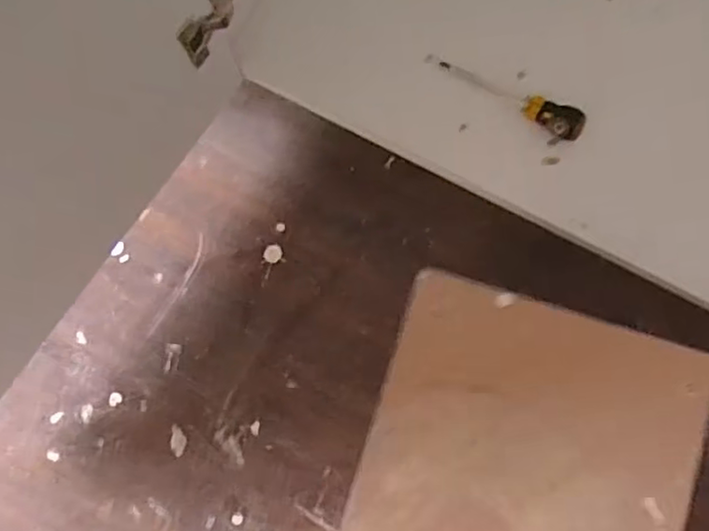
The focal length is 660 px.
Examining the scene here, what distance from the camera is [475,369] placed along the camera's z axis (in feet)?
1.549

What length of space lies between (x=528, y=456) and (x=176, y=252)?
18.34 inches

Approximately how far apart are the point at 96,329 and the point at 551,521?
1.736 ft

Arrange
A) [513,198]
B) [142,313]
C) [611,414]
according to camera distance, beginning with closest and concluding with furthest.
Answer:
[611,414]
[513,198]
[142,313]

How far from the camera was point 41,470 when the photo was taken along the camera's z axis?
713mm

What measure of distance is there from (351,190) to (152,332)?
27.5cm

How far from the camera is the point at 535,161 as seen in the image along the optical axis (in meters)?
0.669

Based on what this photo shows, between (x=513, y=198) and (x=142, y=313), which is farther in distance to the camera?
(x=142, y=313)

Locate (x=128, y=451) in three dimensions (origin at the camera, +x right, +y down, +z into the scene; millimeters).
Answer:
(-244, 201, 714)

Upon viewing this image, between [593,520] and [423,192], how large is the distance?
1.362ft

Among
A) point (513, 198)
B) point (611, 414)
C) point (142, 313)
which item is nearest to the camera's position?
point (611, 414)

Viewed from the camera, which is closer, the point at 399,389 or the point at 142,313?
the point at 399,389

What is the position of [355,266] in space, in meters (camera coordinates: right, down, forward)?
(0.002, 0.002, 0.748)

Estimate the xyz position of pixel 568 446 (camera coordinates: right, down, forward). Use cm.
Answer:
(14.9, 12.6, 45.4)

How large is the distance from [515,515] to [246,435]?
1.131 ft

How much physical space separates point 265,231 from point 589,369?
0.414 m

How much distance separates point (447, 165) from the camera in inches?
26.43

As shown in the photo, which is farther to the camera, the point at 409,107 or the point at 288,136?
the point at 288,136

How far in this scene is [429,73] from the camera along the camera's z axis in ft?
2.271

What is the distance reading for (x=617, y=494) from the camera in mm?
448

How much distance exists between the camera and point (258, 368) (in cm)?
72.1

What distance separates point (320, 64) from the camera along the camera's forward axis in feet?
2.352

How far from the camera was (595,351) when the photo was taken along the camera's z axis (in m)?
0.465
